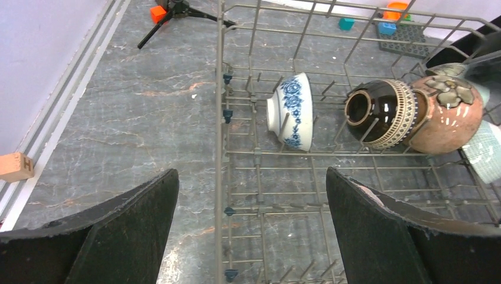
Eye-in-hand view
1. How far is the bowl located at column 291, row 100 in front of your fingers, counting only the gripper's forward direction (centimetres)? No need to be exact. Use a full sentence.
The approach depth from the fingertips to the bowl located at column 291, row 100 is about 18 centimetres.
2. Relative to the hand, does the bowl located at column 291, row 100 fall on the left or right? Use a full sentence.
Aligning the TCP with the bowl located at column 291, row 100 requires a shift to the right.
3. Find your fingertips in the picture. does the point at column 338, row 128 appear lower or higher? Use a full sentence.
In the picture, the point at column 338, row 128 appears higher than the fingertips.
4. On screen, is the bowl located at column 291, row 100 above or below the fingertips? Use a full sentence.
In the picture, the bowl located at column 291, row 100 is above the fingertips.
